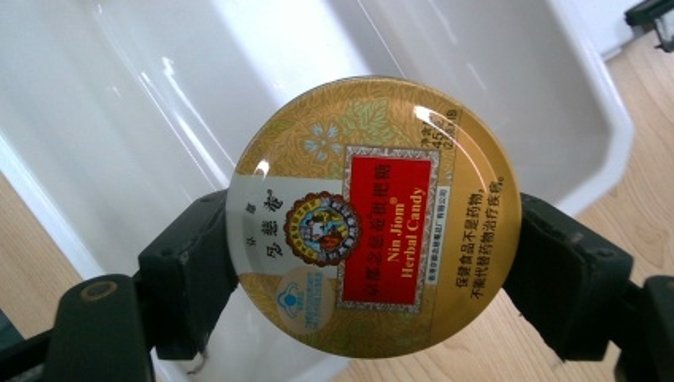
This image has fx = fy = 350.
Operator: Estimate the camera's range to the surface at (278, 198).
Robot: 8.0 cm
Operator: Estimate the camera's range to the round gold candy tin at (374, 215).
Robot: 8.0 cm
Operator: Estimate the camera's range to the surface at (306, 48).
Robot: 23.0 cm
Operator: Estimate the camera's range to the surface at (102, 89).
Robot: 22.4 cm
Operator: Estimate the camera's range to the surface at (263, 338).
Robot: 24.5 cm
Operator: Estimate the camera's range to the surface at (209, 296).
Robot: 7.6 cm
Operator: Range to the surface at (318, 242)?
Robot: 8.1 cm
